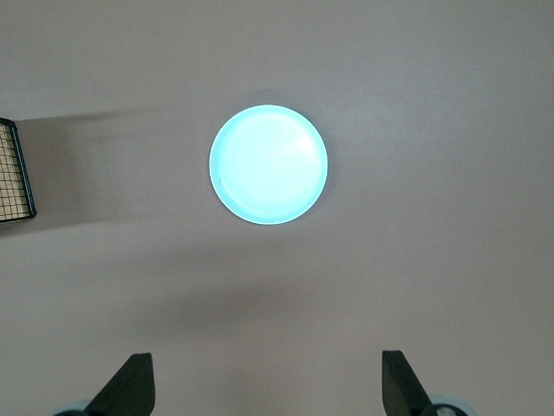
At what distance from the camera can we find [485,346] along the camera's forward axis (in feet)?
2.08

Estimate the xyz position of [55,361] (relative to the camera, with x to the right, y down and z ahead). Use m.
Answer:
(-0.384, 0.266, 0.680)

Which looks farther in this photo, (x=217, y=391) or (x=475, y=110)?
(x=217, y=391)

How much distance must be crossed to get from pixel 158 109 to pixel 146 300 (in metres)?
0.32

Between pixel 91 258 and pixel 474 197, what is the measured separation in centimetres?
63.9

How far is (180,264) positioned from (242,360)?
0.20 m

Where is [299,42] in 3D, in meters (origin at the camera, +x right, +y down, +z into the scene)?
(0.036, -0.257, 0.609)

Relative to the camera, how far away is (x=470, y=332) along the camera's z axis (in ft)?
2.08

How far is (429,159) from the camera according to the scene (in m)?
0.61

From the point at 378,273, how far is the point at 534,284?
10.28 inches

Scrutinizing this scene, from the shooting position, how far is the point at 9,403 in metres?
0.69

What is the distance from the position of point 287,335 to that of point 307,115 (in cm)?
36.5

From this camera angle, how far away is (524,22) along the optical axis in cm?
58.6

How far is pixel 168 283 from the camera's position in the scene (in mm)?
655

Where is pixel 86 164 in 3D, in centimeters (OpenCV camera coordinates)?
(-30.9, -7.1, 64.4)

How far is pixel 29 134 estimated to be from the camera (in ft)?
2.11

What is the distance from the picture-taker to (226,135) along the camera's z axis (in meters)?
0.62

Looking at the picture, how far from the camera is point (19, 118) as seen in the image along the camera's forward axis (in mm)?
642

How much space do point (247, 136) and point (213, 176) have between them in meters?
0.08

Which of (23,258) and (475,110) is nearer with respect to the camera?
(475,110)
